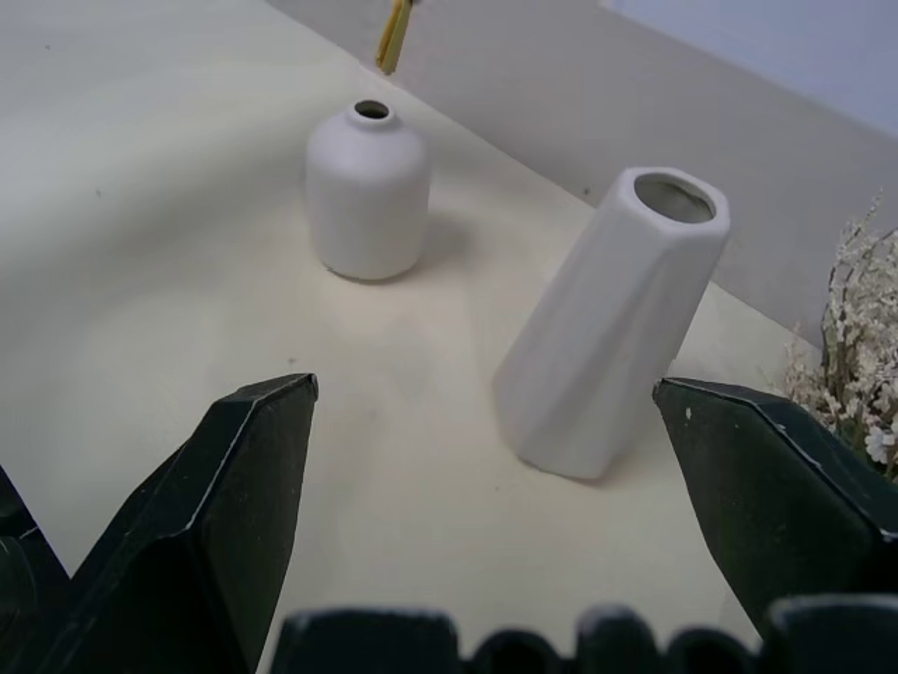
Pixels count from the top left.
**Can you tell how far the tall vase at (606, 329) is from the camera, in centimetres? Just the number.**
22.2

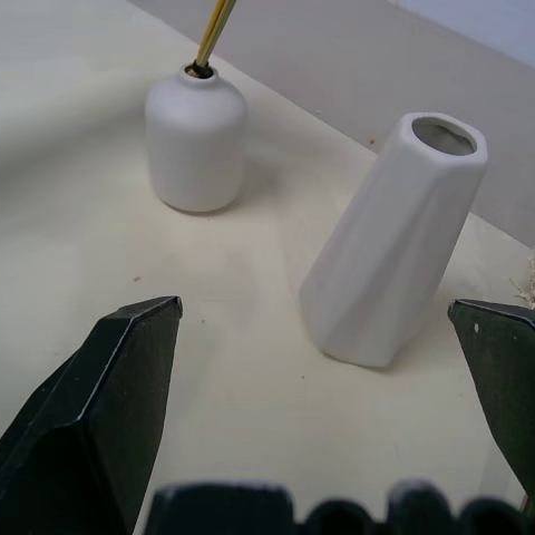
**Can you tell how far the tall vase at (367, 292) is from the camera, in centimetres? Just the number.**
24.3

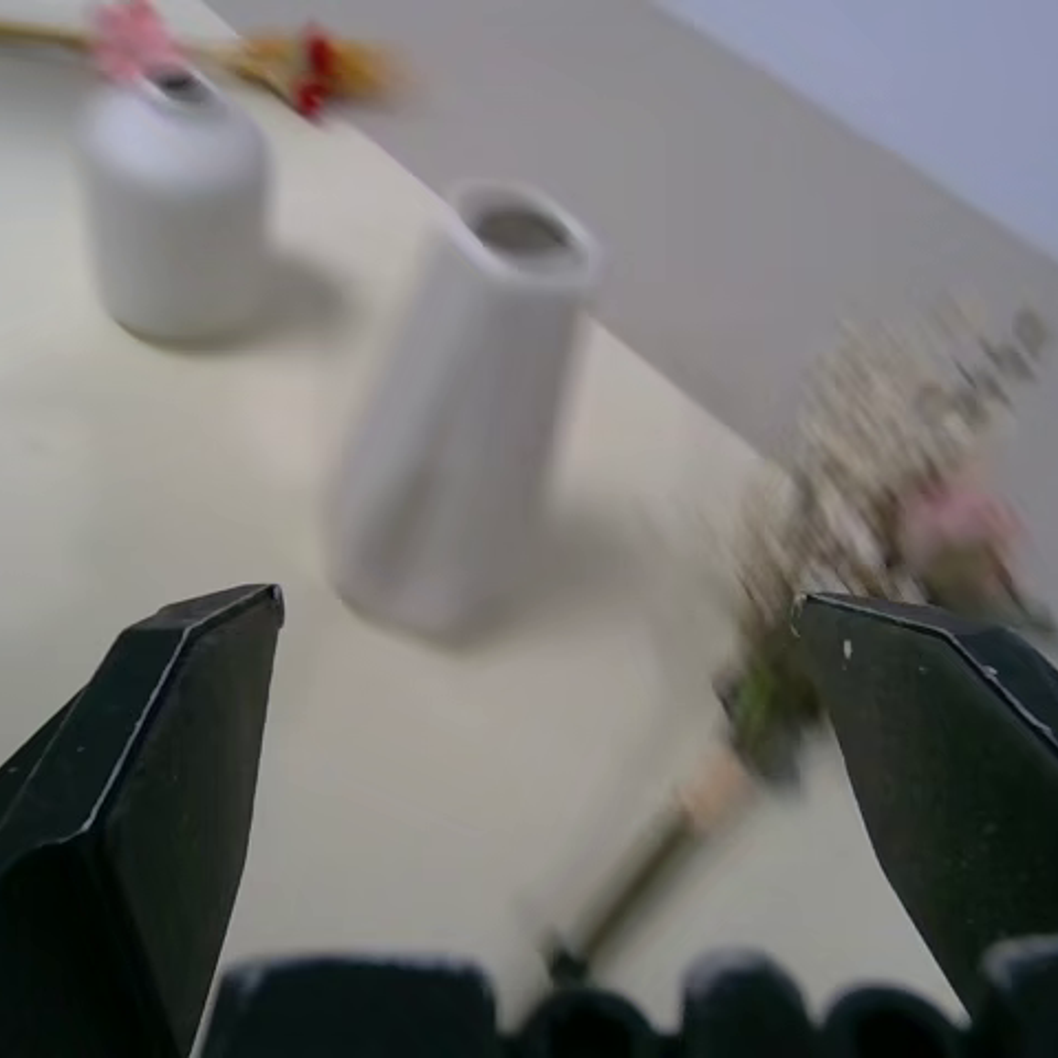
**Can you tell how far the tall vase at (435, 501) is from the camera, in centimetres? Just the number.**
27.4

